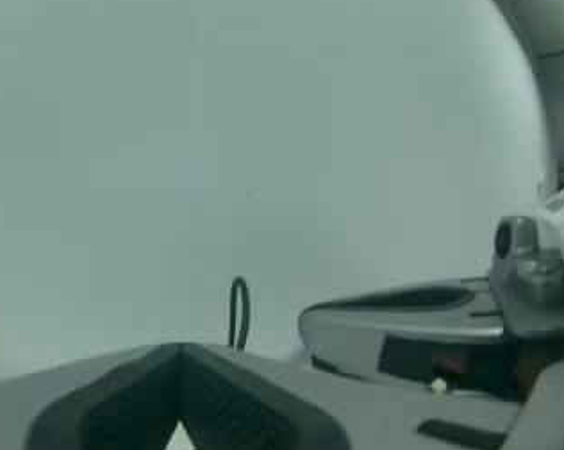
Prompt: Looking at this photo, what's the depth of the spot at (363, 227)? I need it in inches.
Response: 15.8 in.

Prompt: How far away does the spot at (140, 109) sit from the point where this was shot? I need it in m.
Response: 0.242 m.

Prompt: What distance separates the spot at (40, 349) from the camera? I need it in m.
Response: 0.223 m.

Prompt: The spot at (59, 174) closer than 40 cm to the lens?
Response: Yep.

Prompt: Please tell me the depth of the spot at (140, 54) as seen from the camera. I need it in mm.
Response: 228 mm.

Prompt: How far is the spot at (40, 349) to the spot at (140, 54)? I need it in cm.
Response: 37.7 cm.

